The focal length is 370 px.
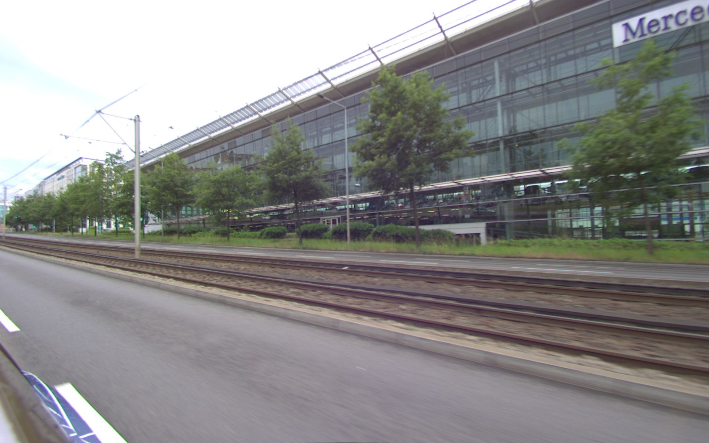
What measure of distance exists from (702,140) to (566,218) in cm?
1534

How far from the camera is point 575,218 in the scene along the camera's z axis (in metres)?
30.1

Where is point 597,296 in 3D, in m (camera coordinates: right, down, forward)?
(4.77, 1.43, 7.08)

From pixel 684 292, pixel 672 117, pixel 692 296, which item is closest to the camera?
pixel 692 296

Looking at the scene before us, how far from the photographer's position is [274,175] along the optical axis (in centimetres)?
3072

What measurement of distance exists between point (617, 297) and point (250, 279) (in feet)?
29.6

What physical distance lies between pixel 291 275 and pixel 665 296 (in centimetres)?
894

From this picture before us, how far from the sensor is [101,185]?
60.7 m

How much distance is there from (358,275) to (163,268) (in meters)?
8.87

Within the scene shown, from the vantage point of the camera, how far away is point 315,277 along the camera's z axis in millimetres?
10839

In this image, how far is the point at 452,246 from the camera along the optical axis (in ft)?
79.6

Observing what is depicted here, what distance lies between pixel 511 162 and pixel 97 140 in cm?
3269

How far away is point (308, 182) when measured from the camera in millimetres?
30286

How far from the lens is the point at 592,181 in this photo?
723 inches

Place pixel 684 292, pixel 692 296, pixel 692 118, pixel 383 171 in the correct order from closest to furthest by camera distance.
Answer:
pixel 692 296, pixel 684 292, pixel 692 118, pixel 383 171

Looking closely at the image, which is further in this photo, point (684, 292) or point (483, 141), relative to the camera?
point (483, 141)

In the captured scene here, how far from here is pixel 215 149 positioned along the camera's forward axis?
221 ft

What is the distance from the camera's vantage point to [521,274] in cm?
1018

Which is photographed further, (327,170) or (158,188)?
(158,188)

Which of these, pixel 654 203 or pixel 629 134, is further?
pixel 654 203

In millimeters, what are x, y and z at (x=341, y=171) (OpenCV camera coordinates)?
(-982, -6091, 47620)

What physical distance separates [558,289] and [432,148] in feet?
66.5

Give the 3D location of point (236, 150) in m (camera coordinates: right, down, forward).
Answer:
(-19.33, -11.71, 63.57)
